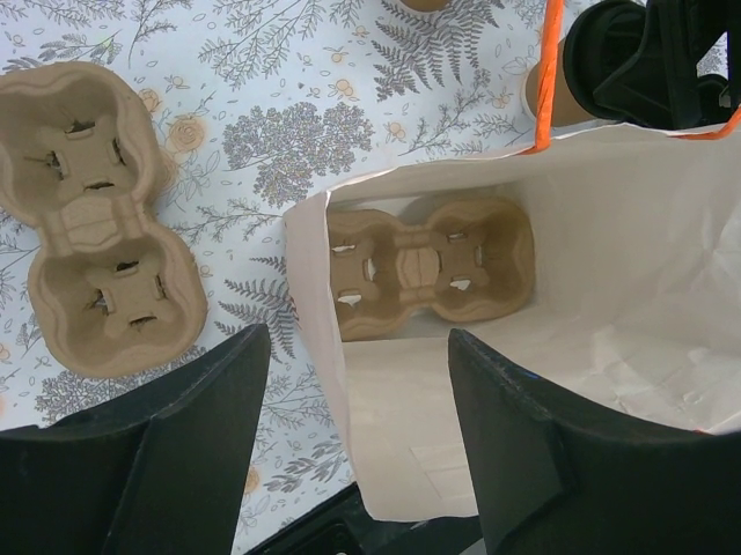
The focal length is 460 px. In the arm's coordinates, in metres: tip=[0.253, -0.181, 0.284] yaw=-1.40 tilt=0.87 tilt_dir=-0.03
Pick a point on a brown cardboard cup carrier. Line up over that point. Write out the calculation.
Brown cardboard cup carrier: pixel (117, 295)
Going straight down, the gripper lands at: (293, 294)
Error right in the picture: about -0.138 m
Error up in the picture: about 0.000 m
Picture right, in the arm's axes = (cos(yaw), sin(yaw)) = (cos(-1.40), sin(-1.40)) = (0.170, -0.985)
Picture up, in the arm's axes = (-sin(yaw), cos(yaw)) = (0.985, 0.170)
Move = error right * picture right + error up * picture up = -0.138 * (0.170, -0.985) + 0.000 * (0.985, 0.170) = (-0.023, 0.136) m
New position = tip + move = (0.253, -0.181) + (-0.023, 0.136) = (0.230, -0.045) m
Distance to move = sqrt((-0.023)^2 + 0.136^2) = 0.138 m
Already lined up (within 0.02 m)? 0.138 >= 0.02, so no
